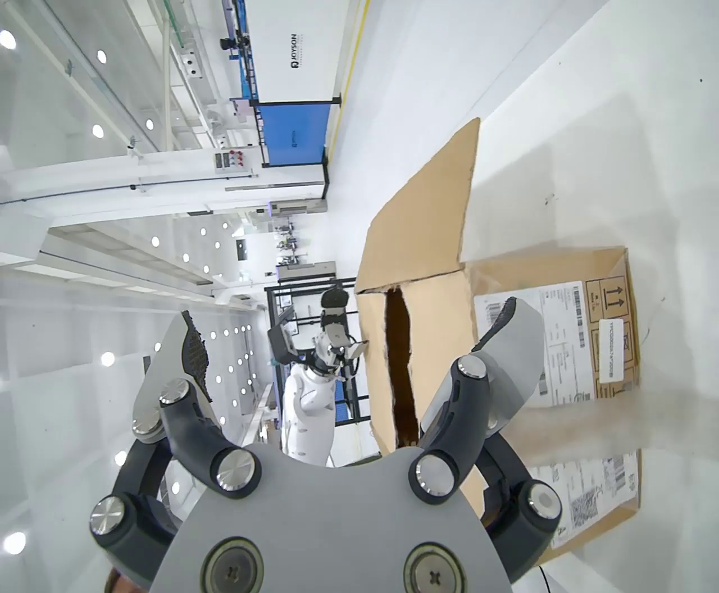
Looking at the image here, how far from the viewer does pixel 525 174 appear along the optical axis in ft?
0.970

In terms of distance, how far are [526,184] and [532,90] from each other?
0.314ft

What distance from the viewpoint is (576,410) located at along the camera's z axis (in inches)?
7.88

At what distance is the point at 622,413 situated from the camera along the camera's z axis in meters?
0.208

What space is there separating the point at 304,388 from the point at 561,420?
467mm

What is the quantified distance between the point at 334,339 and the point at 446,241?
34.2 cm

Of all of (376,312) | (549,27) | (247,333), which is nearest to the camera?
(376,312)

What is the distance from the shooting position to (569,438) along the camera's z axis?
0.198 meters

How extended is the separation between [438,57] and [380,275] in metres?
1.774

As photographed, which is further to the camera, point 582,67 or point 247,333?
point 247,333

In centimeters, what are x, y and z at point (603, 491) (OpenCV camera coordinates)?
(22.2, 17.1, 20.3)

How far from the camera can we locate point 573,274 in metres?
0.206

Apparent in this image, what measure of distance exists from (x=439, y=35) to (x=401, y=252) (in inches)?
72.03

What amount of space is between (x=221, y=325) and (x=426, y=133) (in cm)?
564.8

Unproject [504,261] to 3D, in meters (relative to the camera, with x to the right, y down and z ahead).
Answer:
(0.118, -0.020, 0.194)

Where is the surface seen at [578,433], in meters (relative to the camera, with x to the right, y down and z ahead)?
(0.188, 0.115, 0.200)

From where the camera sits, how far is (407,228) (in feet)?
0.931

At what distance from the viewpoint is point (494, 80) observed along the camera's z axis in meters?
1.095

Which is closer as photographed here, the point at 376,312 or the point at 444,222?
the point at 444,222

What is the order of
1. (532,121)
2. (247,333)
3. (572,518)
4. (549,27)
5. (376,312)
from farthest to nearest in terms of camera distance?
(247,333) → (549,27) → (376,312) → (532,121) → (572,518)

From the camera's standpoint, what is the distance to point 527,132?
0.924 ft

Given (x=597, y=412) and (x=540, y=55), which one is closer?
(x=597, y=412)

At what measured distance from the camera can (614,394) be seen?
207 millimetres
